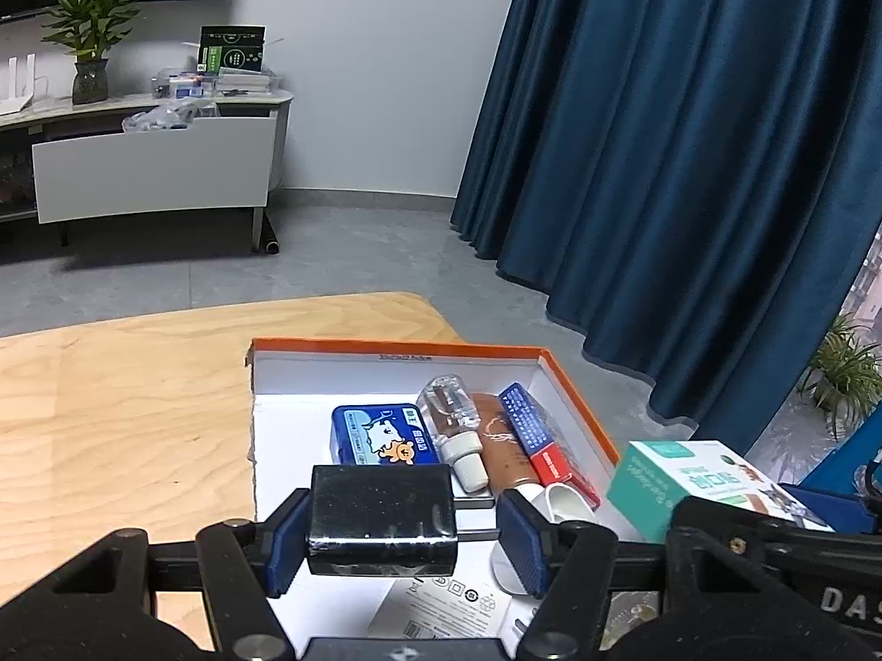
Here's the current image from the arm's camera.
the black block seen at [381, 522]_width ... 0.042 m
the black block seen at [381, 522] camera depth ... 0.135 m
